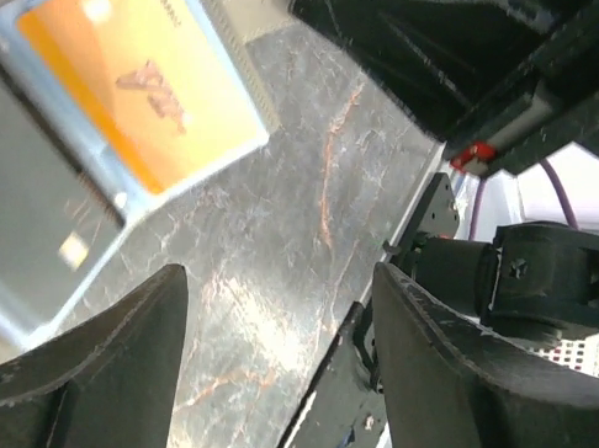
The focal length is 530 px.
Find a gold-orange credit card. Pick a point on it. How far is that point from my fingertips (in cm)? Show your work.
Where the fingertips would meet: pixel (277, 276), depth ≈ 14.9 cm
Gold-orange credit card: pixel (114, 35), depth ≈ 18.9 cm
Forward = object depth − fingertip depth = 18.9 − 14.9 = 4.0 cm
Right of the fingertips ≈ -5.9 cm
Down from the fingertips ≈ -8.1 cm
Total distance = √(forward² + right² + down²) = √(4.0² + (-5.9)² + (-8.1)²) = 10.8 cm
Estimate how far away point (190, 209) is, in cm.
26.3
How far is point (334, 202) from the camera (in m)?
0.369
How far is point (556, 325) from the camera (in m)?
0.360
